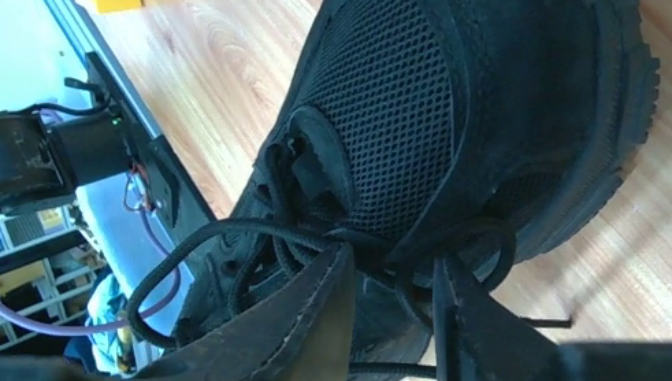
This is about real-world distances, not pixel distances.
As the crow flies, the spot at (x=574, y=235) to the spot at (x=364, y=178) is 3.2 inches.
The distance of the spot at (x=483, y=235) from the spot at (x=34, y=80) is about 35.2 inches.
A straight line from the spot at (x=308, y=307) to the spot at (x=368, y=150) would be 1.9 inches long.
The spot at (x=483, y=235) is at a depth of 5.7 inches.
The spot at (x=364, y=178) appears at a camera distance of 5.7 inches.
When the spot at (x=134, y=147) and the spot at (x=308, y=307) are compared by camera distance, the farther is the spot at (x=134, y=147).
